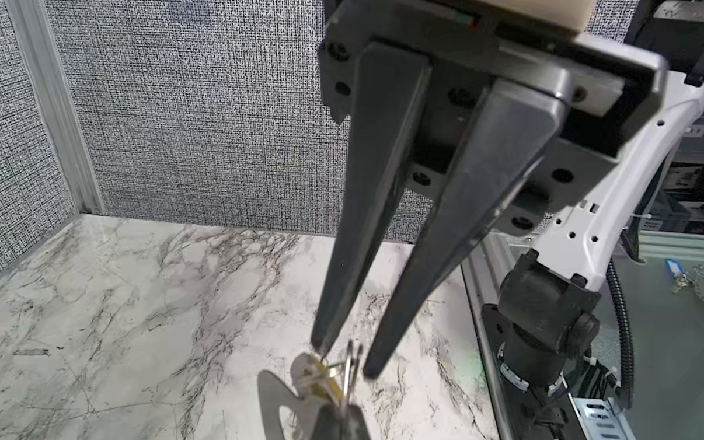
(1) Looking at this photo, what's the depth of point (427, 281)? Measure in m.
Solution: About 0.100 meters.
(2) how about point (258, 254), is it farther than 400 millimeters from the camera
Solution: Yes.
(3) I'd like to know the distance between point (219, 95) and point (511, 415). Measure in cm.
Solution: About 60.6 centimeters.
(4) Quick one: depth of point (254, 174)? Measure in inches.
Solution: About 28.8 inches.
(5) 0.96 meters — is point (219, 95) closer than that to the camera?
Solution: Yes.
